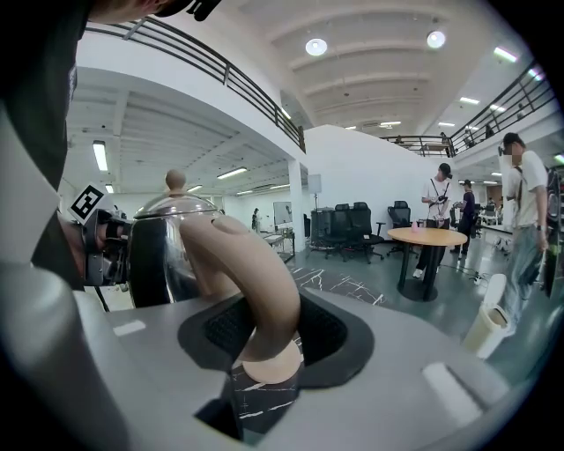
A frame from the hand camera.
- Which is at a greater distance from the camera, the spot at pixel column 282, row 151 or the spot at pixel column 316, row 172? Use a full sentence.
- Comparing the spot at pixel column 316, row 172 and the spot at pixel column 282, row 151, the more distant object is the spot at pixel column 316, row 172.
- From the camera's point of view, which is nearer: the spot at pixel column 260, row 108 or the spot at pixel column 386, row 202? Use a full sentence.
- Comparing the spot at pixel column 260, row 108 and the spot at pixel column 386, row 202, the smaller distance from the camera belongs to the spot at pixel column 260, row 108.
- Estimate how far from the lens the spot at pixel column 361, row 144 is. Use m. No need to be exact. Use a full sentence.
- The photo places the spot at pixel column 361, row 144 at a depth of 3.1 metres.
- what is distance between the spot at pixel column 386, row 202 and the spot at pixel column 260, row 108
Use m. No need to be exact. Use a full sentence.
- The distance from the spot at pixel column 386, row 202 to the spot at pixel column 260, row 108 is 3.7 metres.
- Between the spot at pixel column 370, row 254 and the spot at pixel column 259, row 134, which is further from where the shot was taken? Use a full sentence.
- Of the two, the spot at pixel column 259, row 134 and the spot at pixel column 370, row 254, the farther is the spot at pixel column 370, row 254.
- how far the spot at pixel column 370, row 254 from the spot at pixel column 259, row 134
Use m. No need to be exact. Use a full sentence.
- A straight line from the spot at pixel column 370, row 254 to the spot at pixel column 259, row 134 would be 3.2 metres long.
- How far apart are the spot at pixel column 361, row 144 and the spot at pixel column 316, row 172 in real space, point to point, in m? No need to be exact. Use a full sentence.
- As the crow flies, the spot at pixel column 361, row 144 to the spot at pixel column 316, row 172 is 1.5 metres.
